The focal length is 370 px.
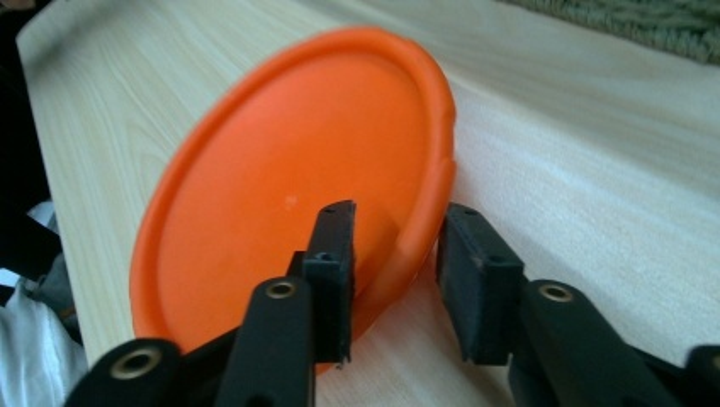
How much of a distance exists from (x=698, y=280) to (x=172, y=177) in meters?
0.202

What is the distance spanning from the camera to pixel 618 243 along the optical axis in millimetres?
107

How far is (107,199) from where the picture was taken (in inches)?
8.68

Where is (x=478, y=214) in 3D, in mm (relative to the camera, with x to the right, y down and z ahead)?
(29, 3, 89)

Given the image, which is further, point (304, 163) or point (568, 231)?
point (304, 163)

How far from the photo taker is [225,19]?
0.265m

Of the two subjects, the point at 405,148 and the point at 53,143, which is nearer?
the point at 405,148

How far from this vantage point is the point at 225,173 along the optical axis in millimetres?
178

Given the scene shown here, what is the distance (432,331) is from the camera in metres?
0.116

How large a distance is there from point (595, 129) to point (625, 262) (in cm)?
4.7

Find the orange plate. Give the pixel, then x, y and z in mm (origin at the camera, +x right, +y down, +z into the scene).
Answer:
[291,189], at (-29, -6, 158)

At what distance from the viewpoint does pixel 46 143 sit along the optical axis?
0.288 metres

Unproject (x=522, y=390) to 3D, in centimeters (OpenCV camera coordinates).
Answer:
(2.9, 3.4, 6.6)

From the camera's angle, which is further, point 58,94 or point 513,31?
point 58,94

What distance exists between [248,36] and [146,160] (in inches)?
4.04

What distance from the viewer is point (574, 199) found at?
0.117m

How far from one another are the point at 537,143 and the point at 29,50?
540 mm

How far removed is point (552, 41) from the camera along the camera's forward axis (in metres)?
0.147
